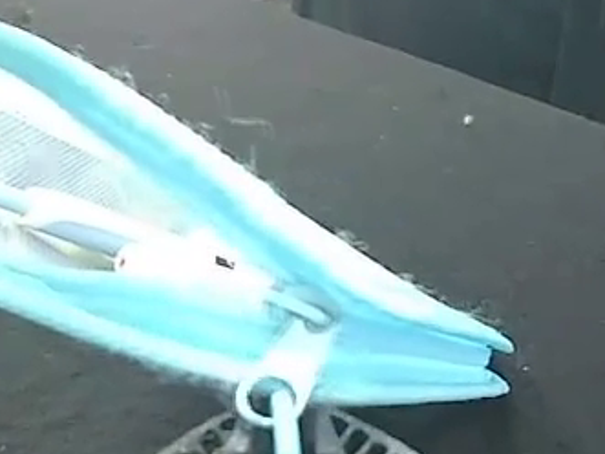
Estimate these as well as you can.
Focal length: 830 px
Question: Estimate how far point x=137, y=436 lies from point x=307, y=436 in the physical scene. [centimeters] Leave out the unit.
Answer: 15.9

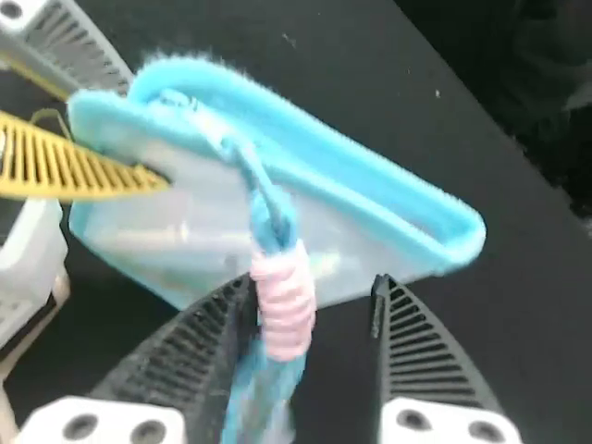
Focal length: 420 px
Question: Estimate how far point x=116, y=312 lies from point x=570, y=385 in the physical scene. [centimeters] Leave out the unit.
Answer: 37.5

